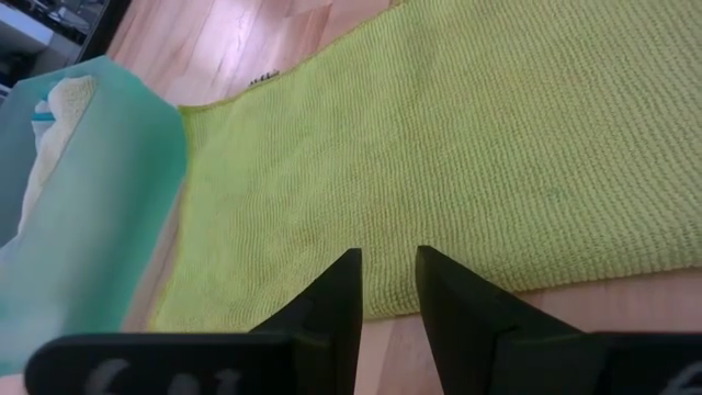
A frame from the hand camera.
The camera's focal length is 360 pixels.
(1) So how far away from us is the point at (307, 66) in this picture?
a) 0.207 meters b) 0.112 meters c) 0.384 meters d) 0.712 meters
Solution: a)
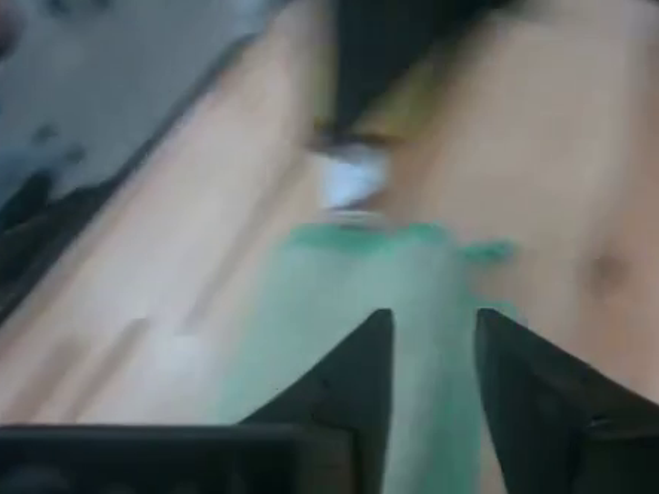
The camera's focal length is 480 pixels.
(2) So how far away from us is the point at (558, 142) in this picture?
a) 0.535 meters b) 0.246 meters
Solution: b)
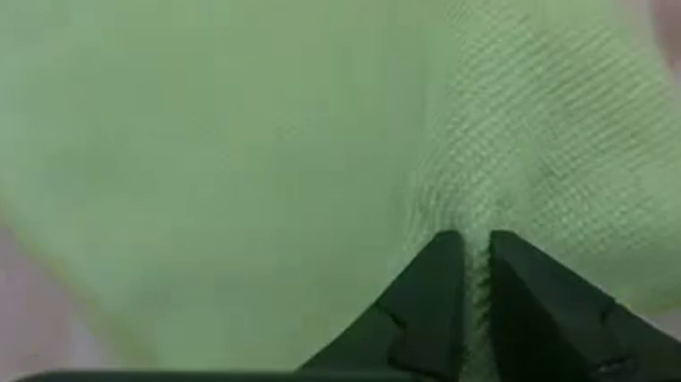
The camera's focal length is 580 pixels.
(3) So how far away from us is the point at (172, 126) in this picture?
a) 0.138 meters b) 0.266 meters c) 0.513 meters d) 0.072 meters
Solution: a)
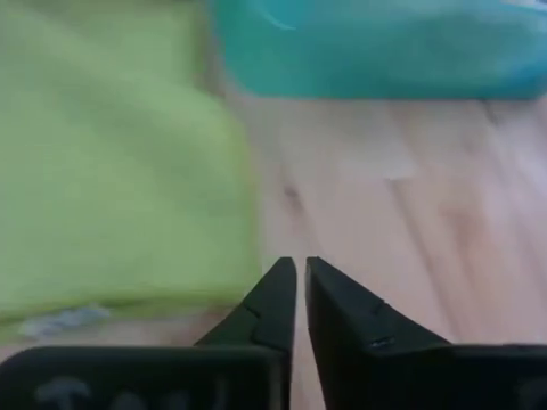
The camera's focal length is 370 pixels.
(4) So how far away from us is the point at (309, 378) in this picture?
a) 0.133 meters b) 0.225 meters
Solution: a)
